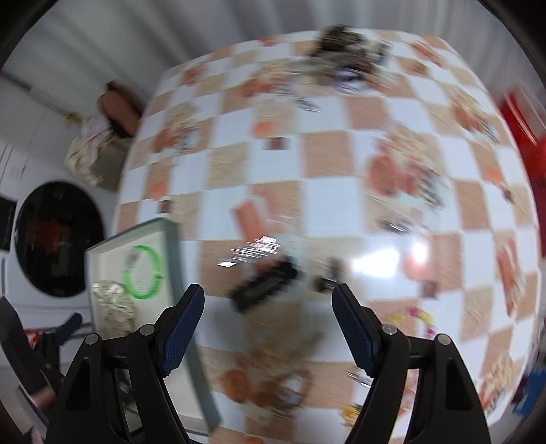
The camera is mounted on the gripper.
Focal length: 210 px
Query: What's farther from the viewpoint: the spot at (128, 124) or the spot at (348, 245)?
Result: the spot at (128, 124)
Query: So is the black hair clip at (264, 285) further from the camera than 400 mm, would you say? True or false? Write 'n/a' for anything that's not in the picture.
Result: false
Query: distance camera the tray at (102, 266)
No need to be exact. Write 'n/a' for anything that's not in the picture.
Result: about 295 mm
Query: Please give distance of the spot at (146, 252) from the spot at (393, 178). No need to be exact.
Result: about 331 mm
